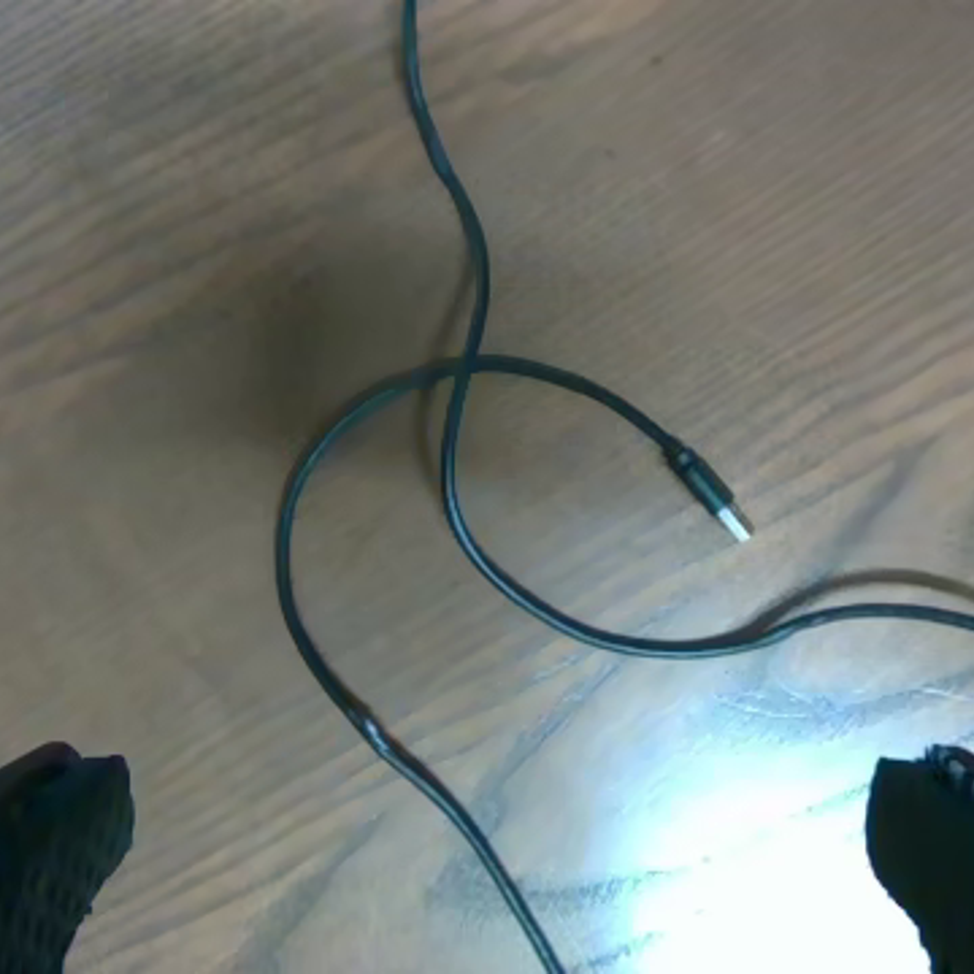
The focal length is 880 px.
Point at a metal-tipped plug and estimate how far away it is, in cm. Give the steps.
Location: (699, 477)
Opposite edges: (673, 448), (747, 533)
Apparent size = sqrt((747 - 673)^2 + (533 - 448)^2) = 113 px
Real size: about 3.8 cm
Distance from the camera = focal length * real size / apparent size = 880 * 3.8 / 113 = 29.6 cm
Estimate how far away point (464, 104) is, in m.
0.32
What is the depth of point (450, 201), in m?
0.31
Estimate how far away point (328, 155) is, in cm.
31.9
